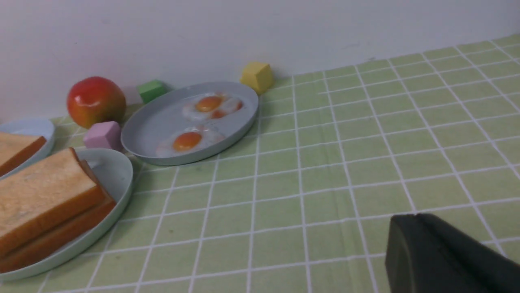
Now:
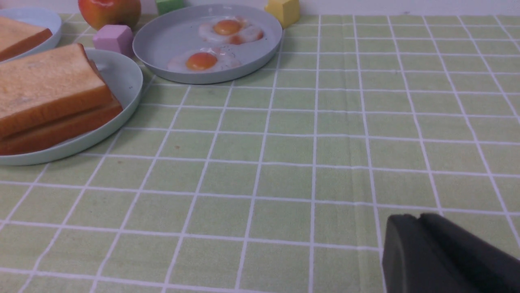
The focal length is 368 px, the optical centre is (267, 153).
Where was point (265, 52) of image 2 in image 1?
[244, 121]
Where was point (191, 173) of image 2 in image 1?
[187, 255]
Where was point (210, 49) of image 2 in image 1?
[194, 128]
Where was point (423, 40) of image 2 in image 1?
[390, 82]
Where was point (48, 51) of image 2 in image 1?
[43, 160]
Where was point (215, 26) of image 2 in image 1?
[197, 104]
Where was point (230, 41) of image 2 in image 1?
[212, 116]
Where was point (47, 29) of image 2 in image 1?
[41, 137]
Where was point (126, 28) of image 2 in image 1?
[113, 124]
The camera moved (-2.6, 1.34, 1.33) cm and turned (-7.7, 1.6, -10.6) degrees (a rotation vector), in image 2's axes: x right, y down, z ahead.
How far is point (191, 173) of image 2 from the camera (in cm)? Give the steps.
Match in image 1: (187, 255)
Lens distortion: small
With the camera's turn undone = (187, 255) rotated by (7.7, -1.6, 10.6) degrees = (166, 187)
Parallax in x = 166 - 191 = -25 px
Pixels from centre = 166 - 267 = -101 px
Depth = (focal length · move right - pixels from centre · move ahead) / parallax = (368 · (-2.6) - (-101) · 1.33) / (-25) = (-956.8 - (-134.33)) / (-25) = -822.47 / (-25) = 32.9 cm
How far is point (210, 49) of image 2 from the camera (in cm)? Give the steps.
Match in image 1: (194, 128)
Lens distortion: small
With the camera's turn undone = (194, 128) rotated by (7.7, -1.6, 10.6) degrees = (192, 63)
Parallax in x = 192 - 210 = -18 px
Pixels from centre = 192 - 267 = -75 px
Depth = (focal length · move right - pixels from centre · move ahead) / parallax = (368 · (-2.6) - (-75) · 1.33) / (-18) = (-956.8 - (-99.75)) / (-18) = -857.05 / (-18) = 47.6 cm
